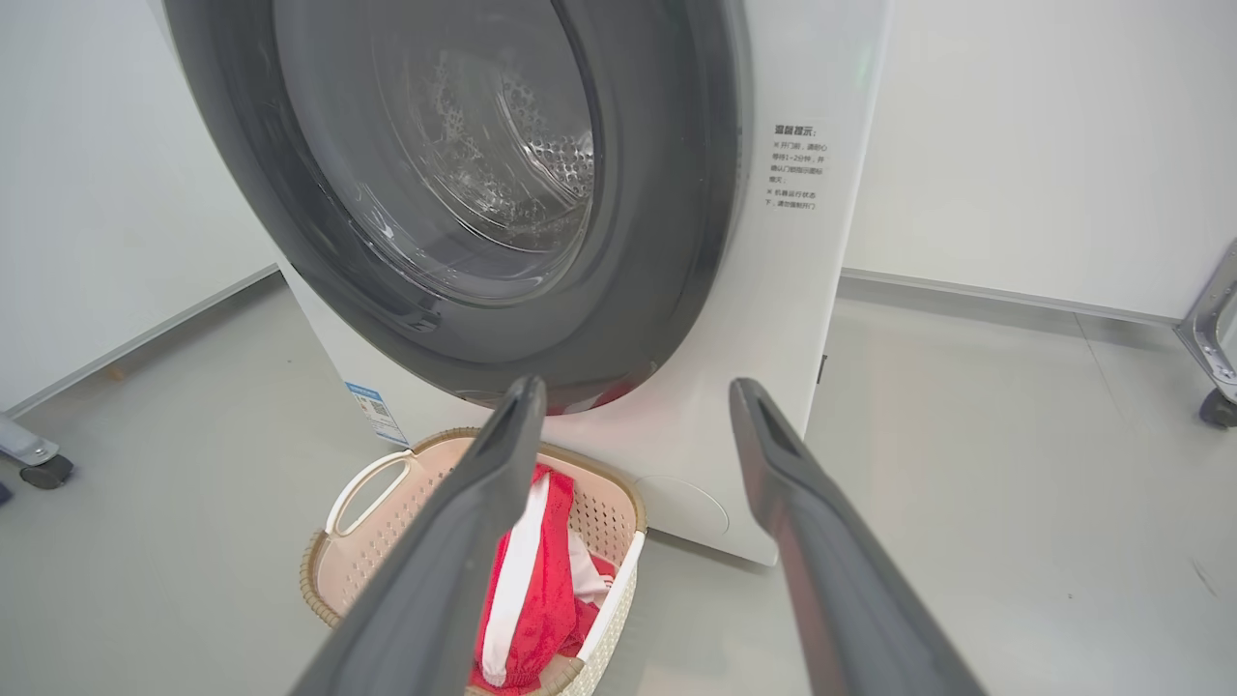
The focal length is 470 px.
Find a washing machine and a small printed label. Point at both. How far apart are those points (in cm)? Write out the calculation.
Washing machine: at (547, 175), depth ≈ 37.5 cm
Small printed label: at (796, 177), depth ≈ 27.1 cm
Difference in the image plane ≈ 16.6 cm
Depth difference = 37.5 - 27.1 = 10.4 cm
Straight-line distance = √(difference in the image plane² + depth difference²) = √(16.6² + 10.4²) = 19.6 cm
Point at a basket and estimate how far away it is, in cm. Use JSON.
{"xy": [345, 552], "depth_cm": 46.0}
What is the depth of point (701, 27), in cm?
21.7
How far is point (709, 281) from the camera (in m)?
0.28
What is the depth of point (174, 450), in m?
0.78
